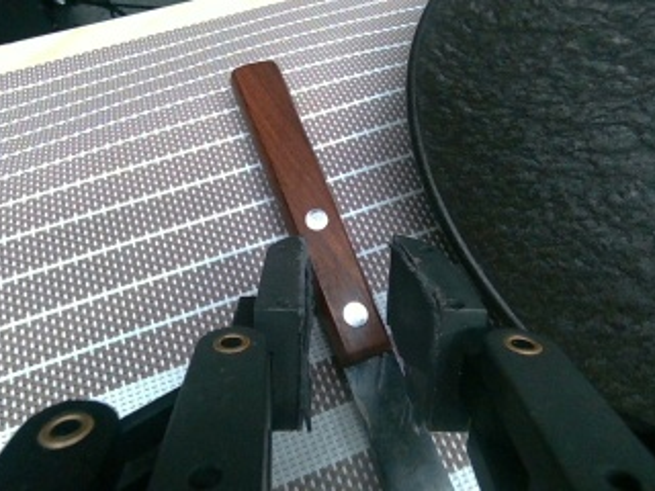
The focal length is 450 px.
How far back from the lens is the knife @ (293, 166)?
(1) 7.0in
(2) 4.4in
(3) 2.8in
(2)
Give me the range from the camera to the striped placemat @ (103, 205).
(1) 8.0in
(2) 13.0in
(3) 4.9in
(3)
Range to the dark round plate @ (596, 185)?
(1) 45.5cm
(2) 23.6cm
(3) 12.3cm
(3)
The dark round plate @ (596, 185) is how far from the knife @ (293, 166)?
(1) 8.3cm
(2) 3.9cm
(1)
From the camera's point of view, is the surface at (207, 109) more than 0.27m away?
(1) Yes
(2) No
(2)
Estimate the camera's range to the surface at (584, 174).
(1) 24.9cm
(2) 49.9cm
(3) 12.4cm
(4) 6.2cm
(3)
